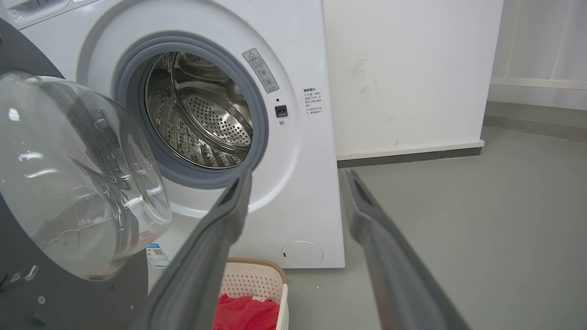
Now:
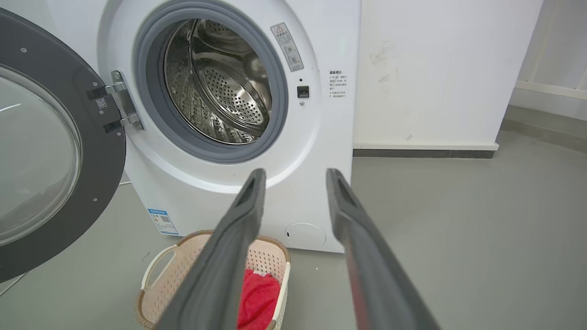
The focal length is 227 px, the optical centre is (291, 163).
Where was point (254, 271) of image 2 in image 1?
[253, 297]
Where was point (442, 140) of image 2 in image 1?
[428, 143]
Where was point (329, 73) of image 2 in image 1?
[303, 91]
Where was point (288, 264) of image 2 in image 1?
[285, 286]
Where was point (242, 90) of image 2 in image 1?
[227, 114]
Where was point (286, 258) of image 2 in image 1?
[283, 279]
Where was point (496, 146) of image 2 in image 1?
[482, 143]
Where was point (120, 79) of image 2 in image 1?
[102, 116]
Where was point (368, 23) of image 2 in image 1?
[341, 39]
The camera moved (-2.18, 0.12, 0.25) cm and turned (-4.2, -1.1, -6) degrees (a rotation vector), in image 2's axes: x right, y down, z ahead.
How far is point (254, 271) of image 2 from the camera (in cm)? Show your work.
Match in image 1: (253, 297)
Lens distortion: small
With the camera's turn undone = (253, 297) rotated by (4.2, 1.1, 6) degrees = (246, 271)
Parallax in x = 246 - 254 = -8 px, too small to triangulate
Estimated depth: about 60.3 cm
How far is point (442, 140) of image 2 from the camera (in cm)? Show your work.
Match in image 1: (428, 143)
Lens distortion: small
With the camera's turn undone = (428, 143) rotated by (4.2, 1.1, 6) degrees = (437, 141)
Parallax in x = 437 - 442 = -5 px, too small to triangulate
Estimated depth: about 102.8 cm
